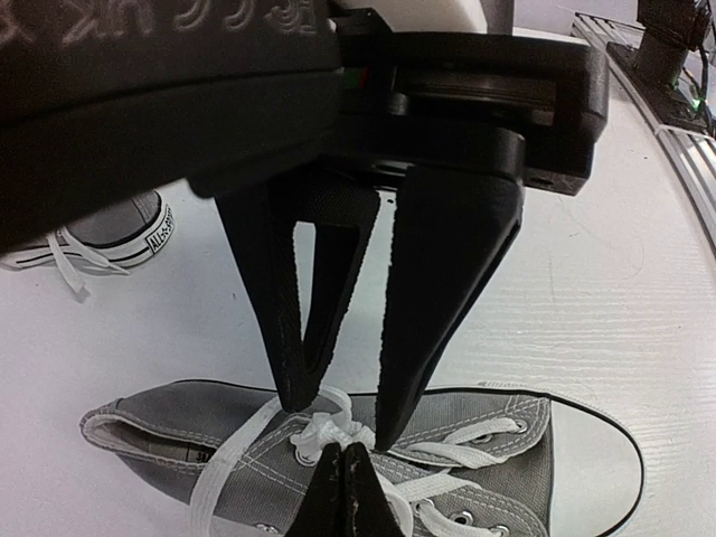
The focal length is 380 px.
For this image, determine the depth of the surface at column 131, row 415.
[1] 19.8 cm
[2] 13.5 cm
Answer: 2
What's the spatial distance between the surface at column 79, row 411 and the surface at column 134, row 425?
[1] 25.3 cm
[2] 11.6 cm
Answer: 2
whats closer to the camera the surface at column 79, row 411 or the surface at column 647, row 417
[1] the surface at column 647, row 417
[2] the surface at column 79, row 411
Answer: 1
